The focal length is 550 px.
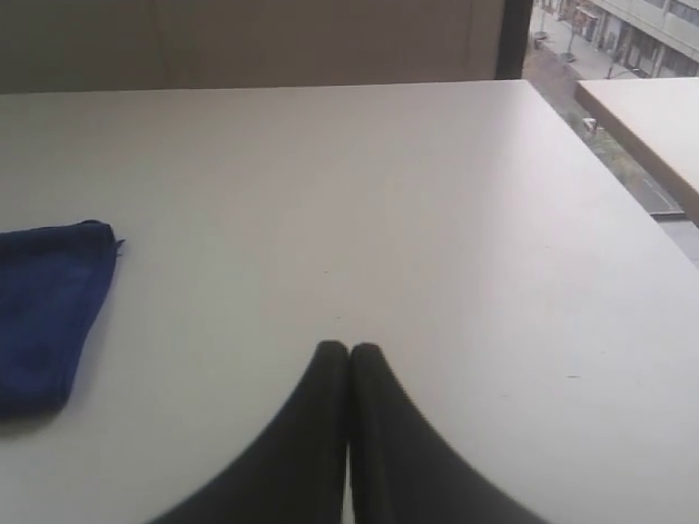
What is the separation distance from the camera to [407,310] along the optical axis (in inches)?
14.41

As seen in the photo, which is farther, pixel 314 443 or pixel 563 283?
pixel 563 283

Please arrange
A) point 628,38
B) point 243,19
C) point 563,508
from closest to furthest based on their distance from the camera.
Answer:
1. point 563,508
2. point 243,19
3. point 628,38

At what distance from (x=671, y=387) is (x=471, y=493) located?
0.296 m

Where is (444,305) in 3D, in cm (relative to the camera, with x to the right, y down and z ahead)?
(6.4, 2.9, 37.0)

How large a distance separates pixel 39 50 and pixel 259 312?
57.5cm

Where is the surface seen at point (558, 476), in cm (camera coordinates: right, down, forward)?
(10.0, 10.3, 27.1)

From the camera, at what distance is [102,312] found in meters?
0.374

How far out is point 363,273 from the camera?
39.9 cm

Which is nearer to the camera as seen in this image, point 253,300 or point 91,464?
point 91,464

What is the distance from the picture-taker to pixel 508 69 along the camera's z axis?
2.627 feet

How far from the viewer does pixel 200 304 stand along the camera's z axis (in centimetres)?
37.7

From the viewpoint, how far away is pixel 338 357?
109mm

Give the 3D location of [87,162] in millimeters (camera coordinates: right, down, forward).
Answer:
(-263, -100, 551)

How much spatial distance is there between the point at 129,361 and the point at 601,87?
26.63 inches

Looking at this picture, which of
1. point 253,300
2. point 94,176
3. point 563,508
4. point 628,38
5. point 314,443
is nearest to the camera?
point 314,443

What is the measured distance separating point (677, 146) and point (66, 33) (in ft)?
2.433

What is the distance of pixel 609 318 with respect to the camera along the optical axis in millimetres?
355

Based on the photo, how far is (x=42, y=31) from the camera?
0.696 meters

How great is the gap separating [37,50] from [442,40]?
21.24 inches

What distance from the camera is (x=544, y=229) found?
43.7 cm

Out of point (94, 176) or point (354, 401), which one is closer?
point (354, 401)

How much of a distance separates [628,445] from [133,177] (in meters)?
0.456
